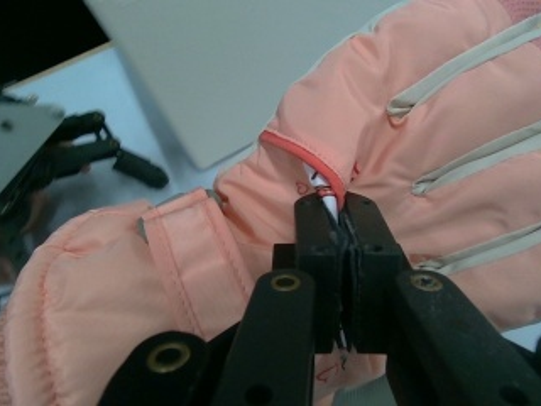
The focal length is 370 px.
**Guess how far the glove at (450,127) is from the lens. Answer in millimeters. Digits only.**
92

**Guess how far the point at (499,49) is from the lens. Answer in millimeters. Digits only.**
91

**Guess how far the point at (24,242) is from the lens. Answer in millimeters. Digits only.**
234

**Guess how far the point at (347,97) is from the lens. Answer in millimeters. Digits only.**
94

